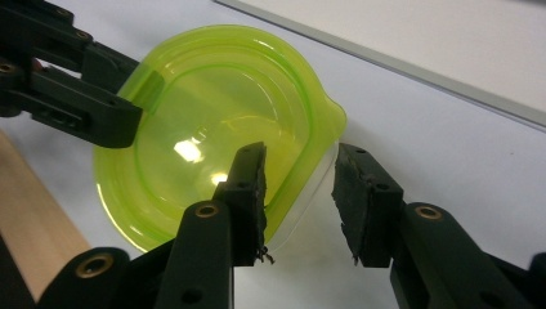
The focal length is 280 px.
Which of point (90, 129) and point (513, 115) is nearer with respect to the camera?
point (90, 129)

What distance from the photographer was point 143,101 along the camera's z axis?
0.417ft

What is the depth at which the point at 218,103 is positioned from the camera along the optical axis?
0.130m

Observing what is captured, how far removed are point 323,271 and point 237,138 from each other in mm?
81

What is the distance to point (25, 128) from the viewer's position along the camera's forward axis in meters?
0.242

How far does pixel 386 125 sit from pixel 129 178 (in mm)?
148

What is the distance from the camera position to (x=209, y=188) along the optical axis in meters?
0.125

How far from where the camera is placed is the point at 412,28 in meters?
0.195

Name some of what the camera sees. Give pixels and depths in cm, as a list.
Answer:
- bowl [213,116]: 13.0 cm

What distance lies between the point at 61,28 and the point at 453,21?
23.8cm

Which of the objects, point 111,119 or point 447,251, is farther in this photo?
point 111,119

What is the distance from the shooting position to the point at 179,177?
0.126 metres

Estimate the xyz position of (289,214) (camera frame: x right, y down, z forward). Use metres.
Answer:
(0.009, 0.035, 0.161)

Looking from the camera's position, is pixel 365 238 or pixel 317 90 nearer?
pixel 365 238

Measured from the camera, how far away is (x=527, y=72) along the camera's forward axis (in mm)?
161

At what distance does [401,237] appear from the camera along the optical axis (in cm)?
7.0

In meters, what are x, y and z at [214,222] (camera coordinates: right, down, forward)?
(-0.013, 0.015, 0.063)

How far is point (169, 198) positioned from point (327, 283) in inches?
3.46
